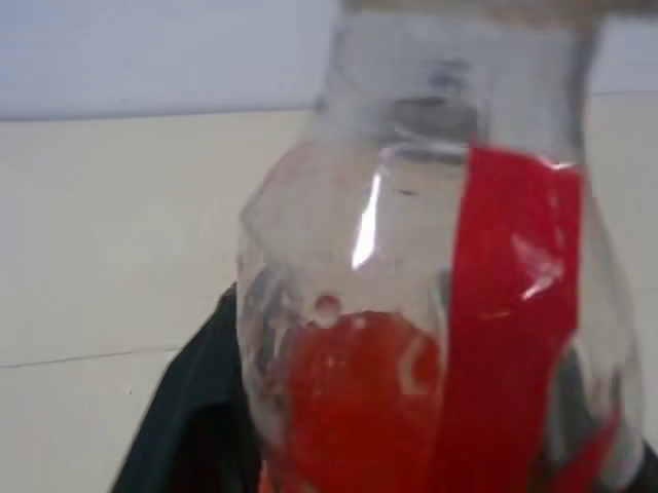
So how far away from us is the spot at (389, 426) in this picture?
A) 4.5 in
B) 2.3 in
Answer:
B
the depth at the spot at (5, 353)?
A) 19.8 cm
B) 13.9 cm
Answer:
A
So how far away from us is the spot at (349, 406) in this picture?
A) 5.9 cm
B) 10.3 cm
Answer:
A
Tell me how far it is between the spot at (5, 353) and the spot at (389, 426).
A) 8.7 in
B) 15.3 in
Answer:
A
